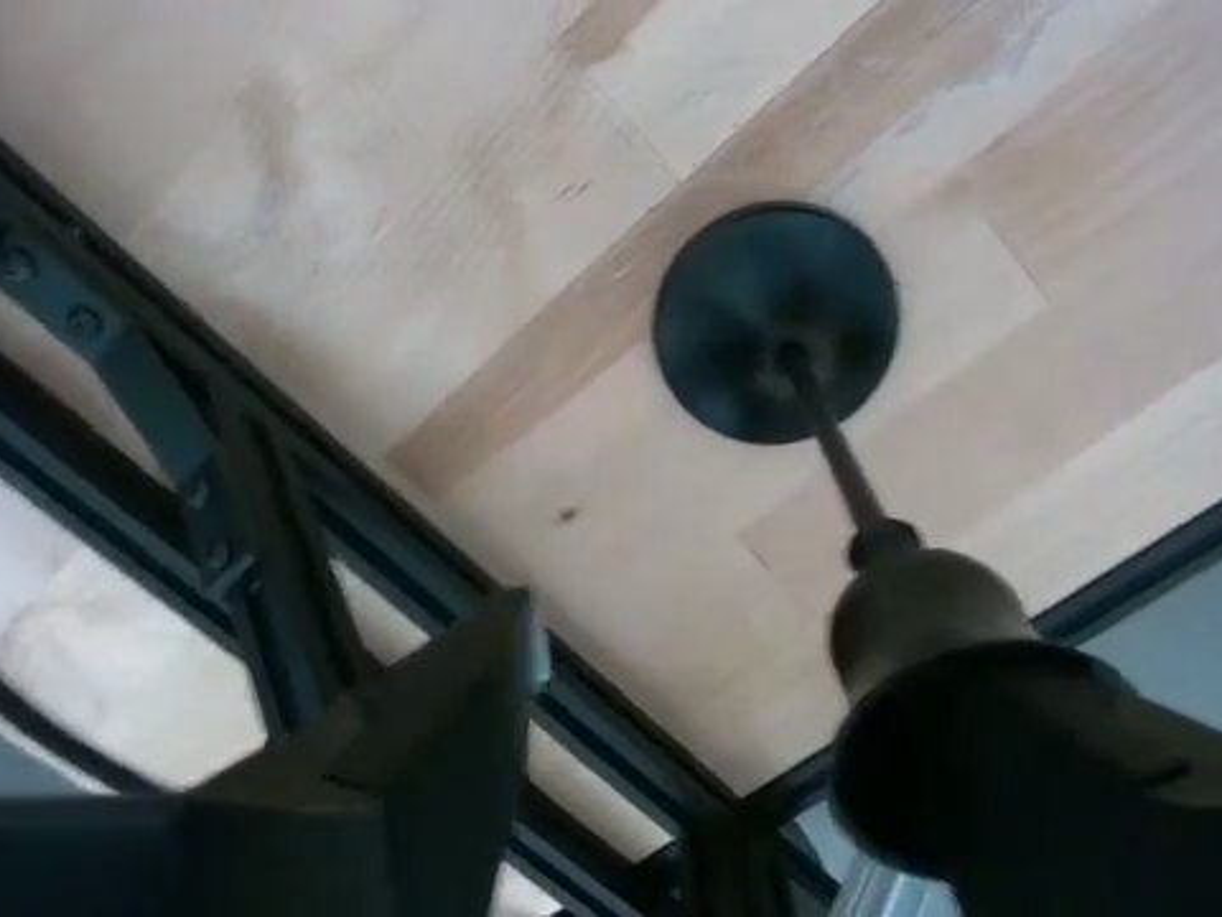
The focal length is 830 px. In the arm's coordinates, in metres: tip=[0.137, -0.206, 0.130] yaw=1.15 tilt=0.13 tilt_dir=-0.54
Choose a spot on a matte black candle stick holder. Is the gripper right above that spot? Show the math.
Matte black candle stick holder: pixel (777, 286)
Spot straight below the gripper: (663, 315)
Gap right in the image ≈ 0.030 m
Gap up in the image ≈ 0.009 m
Image right, in the arm's axes = (cos(yaw), sin(yaw)) = (cos(1.15), sin(1.15)) = (0.408, 0.913)
Image up, in the arm's axes = (-sin(yaw), cos(yaw)) = (-0.913, 0.408)
Move = gap right × image right + gap up × image up = 0.030 × (0.408, 0.913) + 0.009 × (-0.913, 0.408) = (0.004, 0.031) m
Target = tip + move = (0.137, -0.206) + (0.004, 0.031) = (0.141, -0.175) m
Distance to move = √(0.004² + 0.031²) = 0.031 m
Lined up (within 0.02 m)? 0.031 ≥ 0.02, so no
